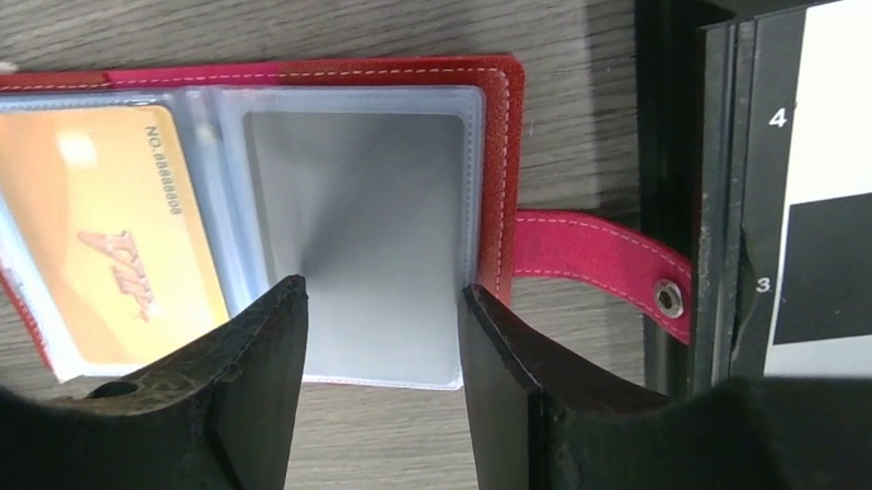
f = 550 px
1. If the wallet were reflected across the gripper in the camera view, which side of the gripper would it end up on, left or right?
Right.
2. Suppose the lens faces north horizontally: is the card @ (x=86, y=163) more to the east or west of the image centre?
West.
